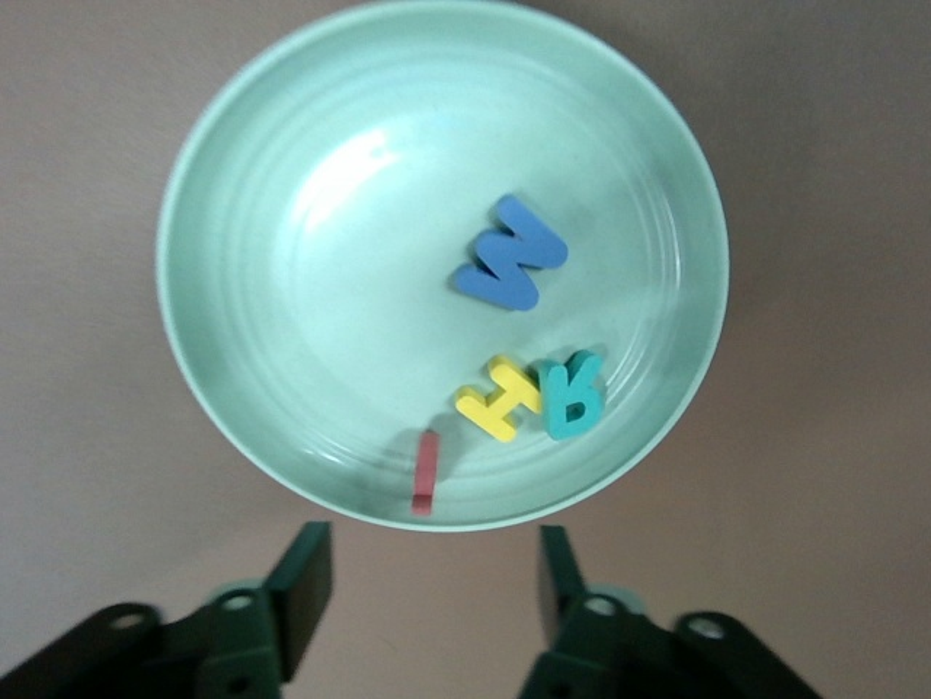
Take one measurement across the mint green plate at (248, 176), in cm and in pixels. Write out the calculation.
True span: about 19.4 cm
Edge pixels: (156, 265), (728, 265)
Apparent span = 728 - 156 = 572 px
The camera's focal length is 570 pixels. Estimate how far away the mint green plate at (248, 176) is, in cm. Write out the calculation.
Depth = focal length * true span / apparent span = 570 * 19.4 / 572 = 19.3 cm
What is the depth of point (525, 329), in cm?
22.8
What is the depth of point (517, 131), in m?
0.193
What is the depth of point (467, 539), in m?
0.288
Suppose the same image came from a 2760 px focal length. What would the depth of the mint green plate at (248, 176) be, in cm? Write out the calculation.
Depth = focal length * true span / apparent span = 2760 * 19.4 / 572 = 93.6 cm
